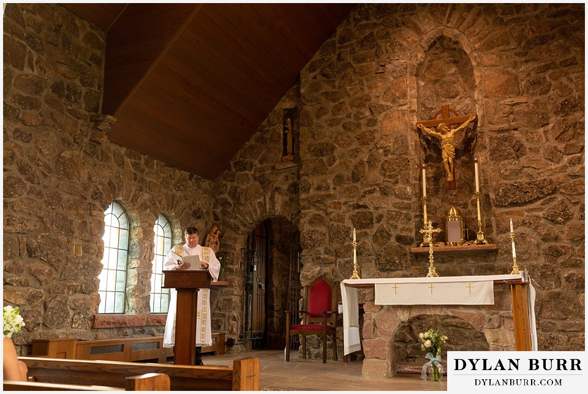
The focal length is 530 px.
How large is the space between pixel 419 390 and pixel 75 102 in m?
4.69

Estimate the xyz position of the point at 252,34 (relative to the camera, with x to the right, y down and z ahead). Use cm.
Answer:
(-56, -215, 700)

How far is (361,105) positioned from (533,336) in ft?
13.0

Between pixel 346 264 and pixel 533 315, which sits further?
pixel 346 264

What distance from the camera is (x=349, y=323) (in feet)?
17.6

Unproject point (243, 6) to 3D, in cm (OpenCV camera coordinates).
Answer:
(-63, -238, 661)

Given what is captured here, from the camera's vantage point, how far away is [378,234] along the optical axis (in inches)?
277

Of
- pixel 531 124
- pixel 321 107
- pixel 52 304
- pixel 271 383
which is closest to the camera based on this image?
pixel 271 383

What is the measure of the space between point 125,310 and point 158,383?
17.5 ft

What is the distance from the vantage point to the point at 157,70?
6277mm

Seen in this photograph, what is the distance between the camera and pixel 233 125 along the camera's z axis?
312 inches

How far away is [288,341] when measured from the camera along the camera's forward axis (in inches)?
269

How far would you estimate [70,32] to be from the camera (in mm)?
5934

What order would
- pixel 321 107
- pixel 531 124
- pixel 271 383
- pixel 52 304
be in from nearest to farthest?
pixel 271 383 → pixel 52 304 → pixel 531 124 → pixel 321 107

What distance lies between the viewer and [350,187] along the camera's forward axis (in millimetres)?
7328

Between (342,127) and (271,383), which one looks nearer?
(271,383)

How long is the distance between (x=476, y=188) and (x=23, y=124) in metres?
5.09

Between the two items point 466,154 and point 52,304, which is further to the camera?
point 466,154

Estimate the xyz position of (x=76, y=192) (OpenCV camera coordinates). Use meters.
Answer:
(-2.44, -0.05, 5.93)

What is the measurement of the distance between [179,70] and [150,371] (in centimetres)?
488

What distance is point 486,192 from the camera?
266 inches

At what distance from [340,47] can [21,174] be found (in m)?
4.68

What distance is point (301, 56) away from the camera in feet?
25.6
